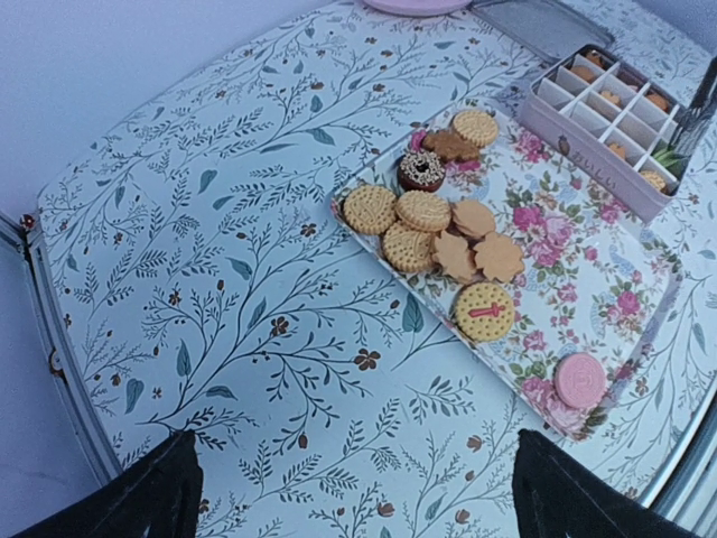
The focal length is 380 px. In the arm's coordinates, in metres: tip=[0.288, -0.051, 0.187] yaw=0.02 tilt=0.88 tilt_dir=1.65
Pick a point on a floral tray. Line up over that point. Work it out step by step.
Floral tray: pixel (596, 290)
Where the gripper would land: (376, 439)
Error right in the image ≈ 0.195 m
Error up in the image ≈ 0.106 m
Image right, in the arm's axes = (cos(yaw), sin(yaw)) = (cos(0.02), sin(0.02)) = (1.000, 0.020)
Image up, in the arm's axes = (-sin(yaw), cos(yaw)) = (-0.020, 1.000)
Move = error right × image right + error up × image up = 0.195 × (1.000, 0.020) + 0.106 × (-0.020, 1.000) = (0.193, 0.110) m
New position = tip + move = (0.288, -0.051) + (0.193, 0.110) = (0.481, 0.059) m
Length of the move = √(0.193² + 0.110²) = 0.222 m
Already lined up (within 0.02 m)? 0.222 ≥ 0.02, so no
